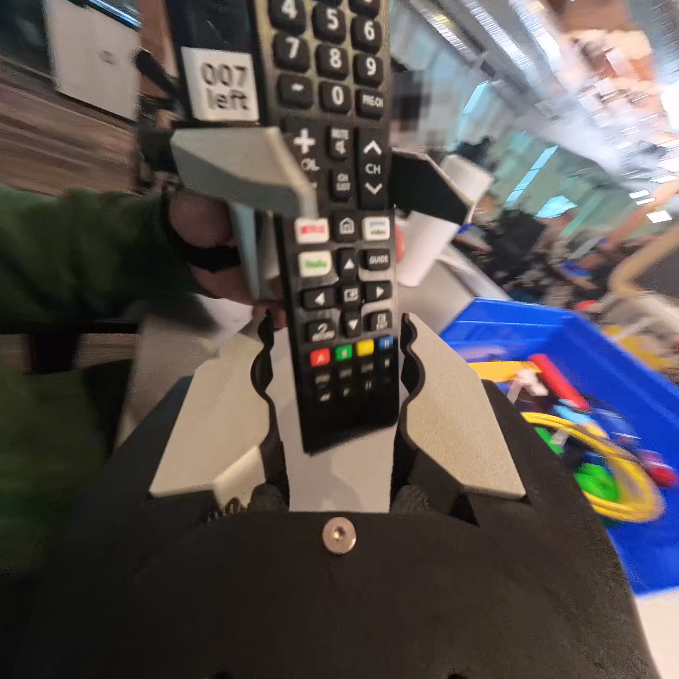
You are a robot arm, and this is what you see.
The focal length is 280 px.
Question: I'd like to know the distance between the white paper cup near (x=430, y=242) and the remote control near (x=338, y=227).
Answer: roughly 0.391 m

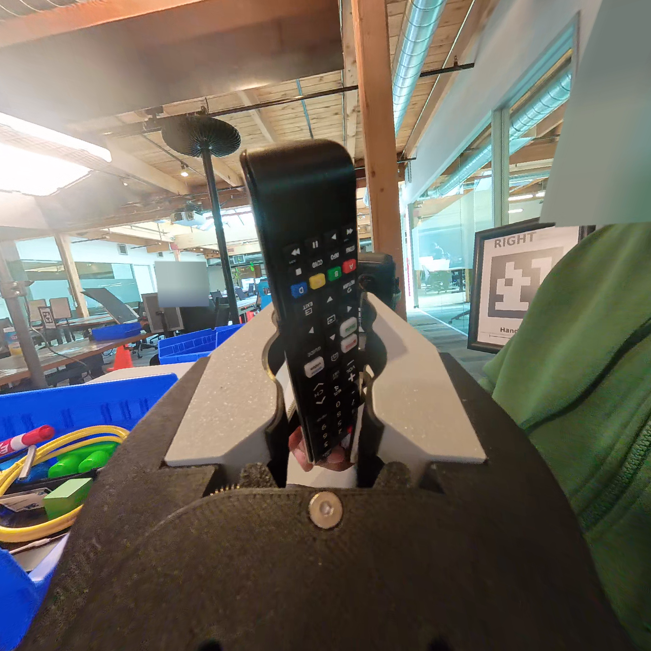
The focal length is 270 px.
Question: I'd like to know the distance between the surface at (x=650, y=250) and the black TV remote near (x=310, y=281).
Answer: roughly 0.322 m

